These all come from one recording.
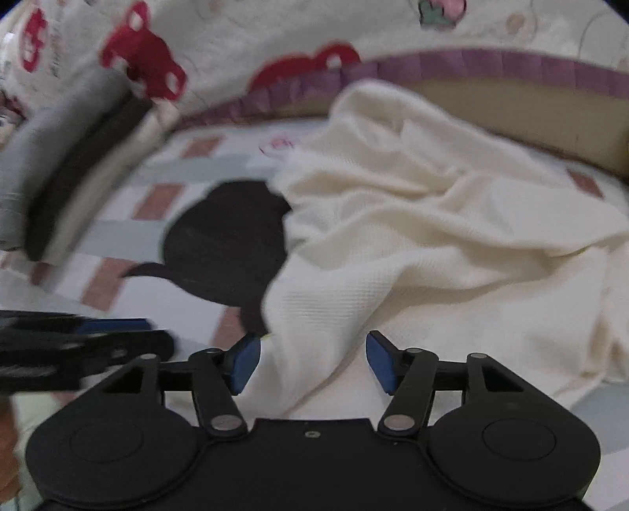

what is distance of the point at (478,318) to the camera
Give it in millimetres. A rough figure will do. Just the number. 178
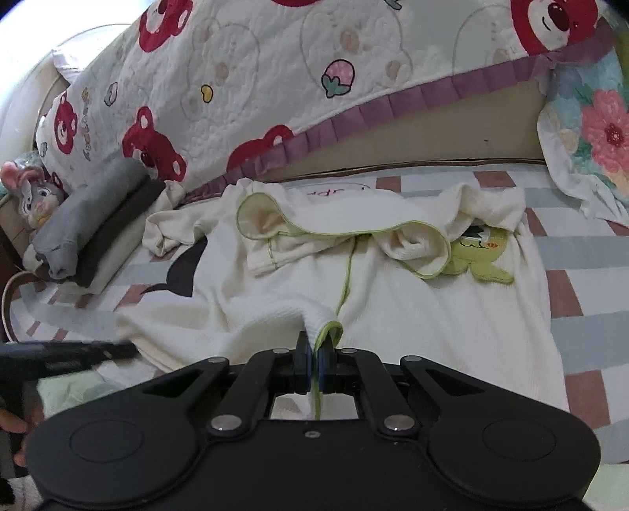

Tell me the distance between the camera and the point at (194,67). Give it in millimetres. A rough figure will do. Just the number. 488
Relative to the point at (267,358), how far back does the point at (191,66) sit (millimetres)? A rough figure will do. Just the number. 396
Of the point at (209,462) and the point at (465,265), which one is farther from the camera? point at (465,265)
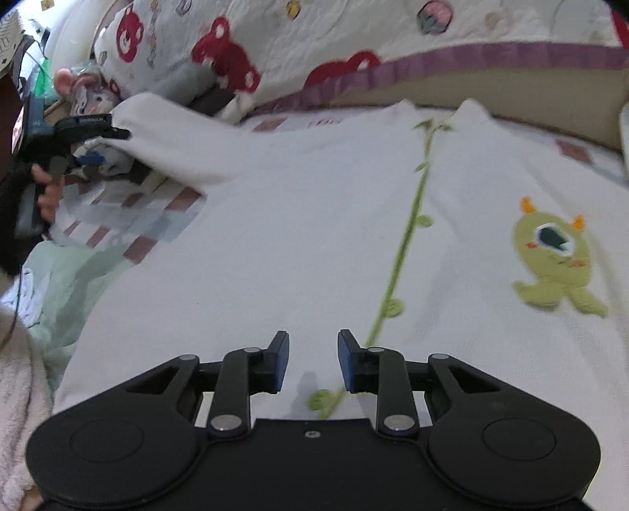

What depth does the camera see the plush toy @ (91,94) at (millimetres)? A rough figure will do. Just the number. 680
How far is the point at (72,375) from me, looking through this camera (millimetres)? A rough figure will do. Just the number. 227
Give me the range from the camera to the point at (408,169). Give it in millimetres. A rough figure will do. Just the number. 331
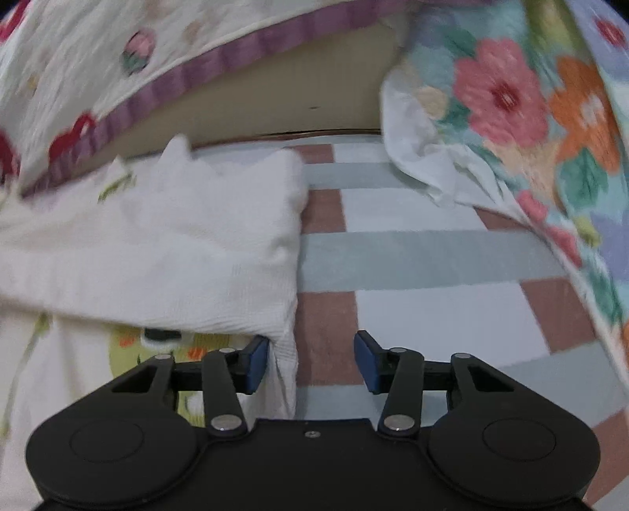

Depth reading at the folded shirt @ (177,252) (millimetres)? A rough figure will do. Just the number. 221
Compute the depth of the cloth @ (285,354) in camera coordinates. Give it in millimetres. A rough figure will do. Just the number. 150
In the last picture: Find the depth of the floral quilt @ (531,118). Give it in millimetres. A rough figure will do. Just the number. 264
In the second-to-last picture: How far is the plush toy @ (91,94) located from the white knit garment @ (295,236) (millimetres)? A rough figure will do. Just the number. 1029
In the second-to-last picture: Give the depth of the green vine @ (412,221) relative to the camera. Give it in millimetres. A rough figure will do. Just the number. 272
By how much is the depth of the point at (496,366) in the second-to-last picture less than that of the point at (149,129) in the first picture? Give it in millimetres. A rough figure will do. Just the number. 256
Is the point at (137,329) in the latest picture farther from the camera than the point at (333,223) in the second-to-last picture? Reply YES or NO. NO
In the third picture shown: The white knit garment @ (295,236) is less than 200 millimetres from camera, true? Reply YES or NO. NO
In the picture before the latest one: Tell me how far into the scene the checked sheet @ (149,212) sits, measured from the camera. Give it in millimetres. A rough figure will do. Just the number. 467
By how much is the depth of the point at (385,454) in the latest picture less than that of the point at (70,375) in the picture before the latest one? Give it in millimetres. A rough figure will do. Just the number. 180
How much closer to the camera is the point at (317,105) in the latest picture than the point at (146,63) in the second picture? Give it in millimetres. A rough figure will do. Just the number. 121
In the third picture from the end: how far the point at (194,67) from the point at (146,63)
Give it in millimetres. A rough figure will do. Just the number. 162
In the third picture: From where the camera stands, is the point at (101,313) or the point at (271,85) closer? point at (101,313)
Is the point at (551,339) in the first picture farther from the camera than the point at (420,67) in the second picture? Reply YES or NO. NO
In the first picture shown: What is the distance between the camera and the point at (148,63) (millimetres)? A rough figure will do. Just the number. 386
